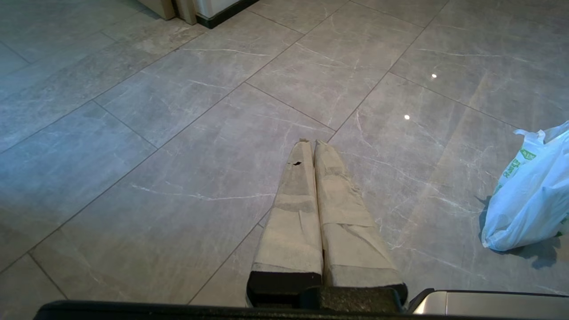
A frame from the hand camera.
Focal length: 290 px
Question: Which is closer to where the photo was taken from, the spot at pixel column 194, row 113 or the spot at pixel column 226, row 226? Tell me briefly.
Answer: Should be the spot at pixel column 226, row 226.

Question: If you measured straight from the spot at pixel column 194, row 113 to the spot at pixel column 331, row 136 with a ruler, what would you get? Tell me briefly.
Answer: About 483 mm, straight-line.

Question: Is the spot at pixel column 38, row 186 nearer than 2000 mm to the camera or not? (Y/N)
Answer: Y.

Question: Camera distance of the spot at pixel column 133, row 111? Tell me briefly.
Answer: 1013 mm or so.

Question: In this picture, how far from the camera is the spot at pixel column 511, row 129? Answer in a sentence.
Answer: It's 994 mm away.

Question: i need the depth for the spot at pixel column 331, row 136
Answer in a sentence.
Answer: The spot at pixel column 331, row 136 sits about 965 mm away.

